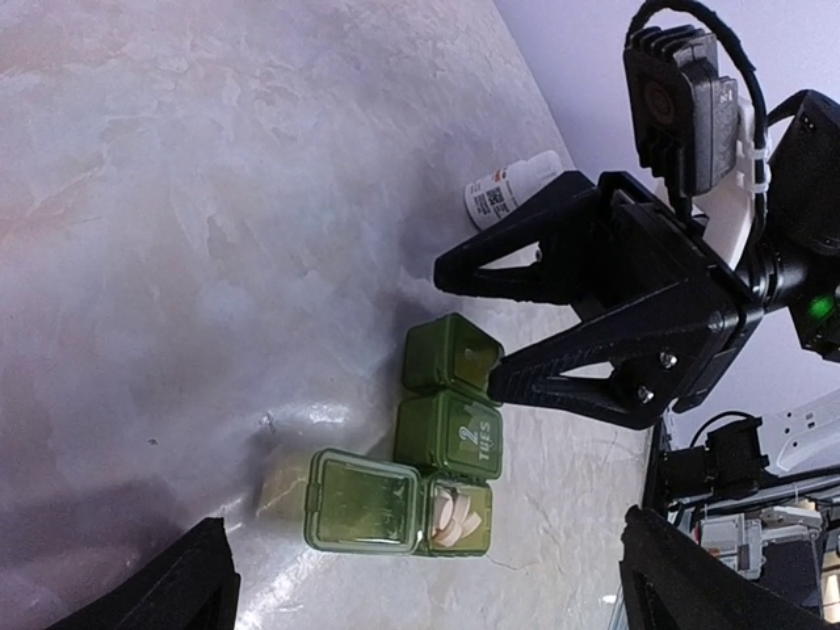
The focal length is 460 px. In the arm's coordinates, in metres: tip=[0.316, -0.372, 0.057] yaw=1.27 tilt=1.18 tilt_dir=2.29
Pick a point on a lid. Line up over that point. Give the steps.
Lid: pixel (362, 502)
Going straight down, the gripper lands at: (330, 540)
Error right in the image: about 0.011 m
Error up in the image: about 0.011 m
Image right, in the arm's axes = (cos(yaw), sin(yaw)) = (cos(1.27), sin(1.27)) = (0.296, 0.955)
Image up, in the arm's axes = (-sin(yaw), cos(yaw)) = (-0.955, 0.296)
Move = error right * image right + error up * image up = 0.011 * (0.296, 0.955) + 0.011 * (-0.955, 0.296) = (-0.007, 0.014) m
New position = tip + move = (0.316, -0.372) + (-0.007, 0.014) = (0.309, -0.358) m
Distance to move = sqrt((-0.007)^2 + 0.014^2) = 0.016 m
Lined up before the move (within 0.02 m)? 0.016 < 0.02, so yes
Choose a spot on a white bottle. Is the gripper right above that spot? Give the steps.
White bottle: pixel (491, 197)
Going straight down, the gripper lands at: (330, 540)
Error right in the image: about 0.099 m
Error up in the image: about 0.175 m
Image right, in the arm's axes = (cos(yaw), sin(yaw)) = (cos(1.27), sin(1.27)) = (0.296, 0.955)
Image up, in the arm's axes = (-sin(yaw), cos(yaw)) = (-0.955, 0.296)
Move = error right * image right + error up * image up = 0.099 * (0.296, 0.955) + 0.175 * (-0.955, 0.296) = (-0.138, 0.146) m
New position = tip + move = (0.316, -0.372) + (-0.138, 0.146) = (0.178, -0.226) m
Distance to move = sqrt((-0.138)^2 + 0.146^2) = 0.201 m
Lined up (within 0.02 m)? 0.201 >= 0.02, so no
